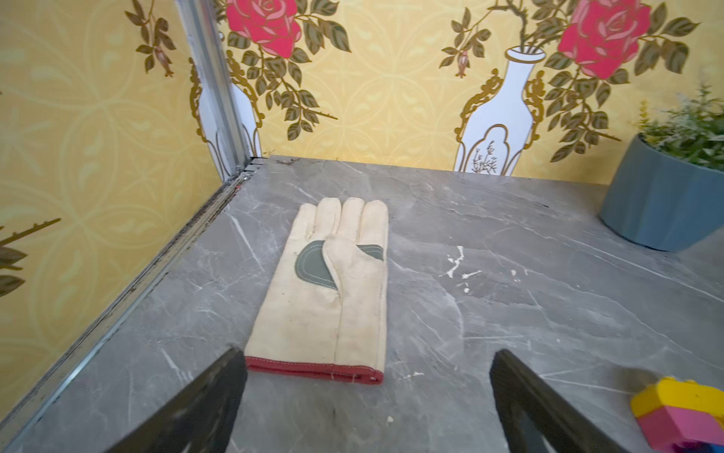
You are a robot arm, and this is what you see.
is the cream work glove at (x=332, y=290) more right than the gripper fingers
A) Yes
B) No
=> B
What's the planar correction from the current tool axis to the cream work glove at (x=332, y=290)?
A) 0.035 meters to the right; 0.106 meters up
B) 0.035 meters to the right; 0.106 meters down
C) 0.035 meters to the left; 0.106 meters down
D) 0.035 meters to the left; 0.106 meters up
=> C
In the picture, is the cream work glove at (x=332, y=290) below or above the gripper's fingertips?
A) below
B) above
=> B
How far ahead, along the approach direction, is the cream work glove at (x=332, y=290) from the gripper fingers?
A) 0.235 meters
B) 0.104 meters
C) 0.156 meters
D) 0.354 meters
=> C
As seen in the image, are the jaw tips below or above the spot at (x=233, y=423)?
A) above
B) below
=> A
